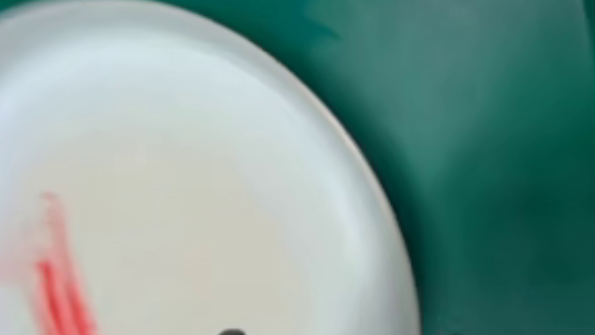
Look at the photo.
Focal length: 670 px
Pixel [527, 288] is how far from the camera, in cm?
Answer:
Seen from the camera, pixel [527, 288] lies at a depth of 19 cm.
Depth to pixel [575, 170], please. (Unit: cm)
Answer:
The depth of pixel [575, 170] is 18 cm.
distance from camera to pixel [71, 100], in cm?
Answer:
By my estimate, pixel [71, 100] is 22 cm from the camera.
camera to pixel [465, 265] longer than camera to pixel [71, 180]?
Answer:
nope
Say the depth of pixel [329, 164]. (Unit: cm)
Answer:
The distance between the camera and pixel [329, 164] comes out to 19 cm.
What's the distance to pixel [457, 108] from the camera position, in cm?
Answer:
Pixel [457, 108] is at a depth of 18 cm.
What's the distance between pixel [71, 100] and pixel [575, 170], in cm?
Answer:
The distance of pixel [71, 100] from pixel [575, 170] is about 15 cm.
